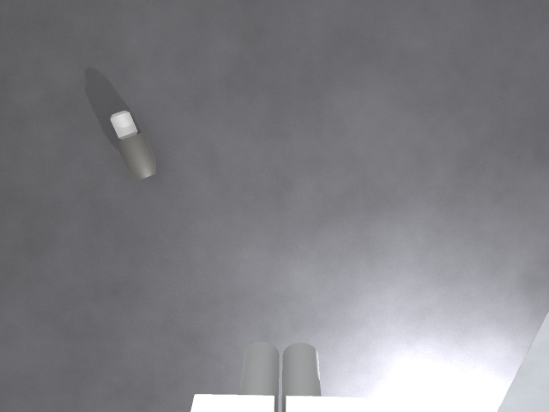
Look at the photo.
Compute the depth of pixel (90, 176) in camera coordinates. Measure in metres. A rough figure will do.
About 0.26 meters from the camera.
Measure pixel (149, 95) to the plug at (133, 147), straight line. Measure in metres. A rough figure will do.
My estimate is 0.03 meters.
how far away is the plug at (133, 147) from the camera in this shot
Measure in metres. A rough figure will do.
Around 0.24 meters.
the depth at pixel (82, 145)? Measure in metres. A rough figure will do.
0.26 meters or so.
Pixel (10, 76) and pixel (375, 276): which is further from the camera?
The farther one is pixel (375, 276).
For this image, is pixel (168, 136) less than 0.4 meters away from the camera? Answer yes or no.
Yes
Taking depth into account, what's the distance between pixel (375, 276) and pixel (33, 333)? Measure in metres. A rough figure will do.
I get 0.21 meters.
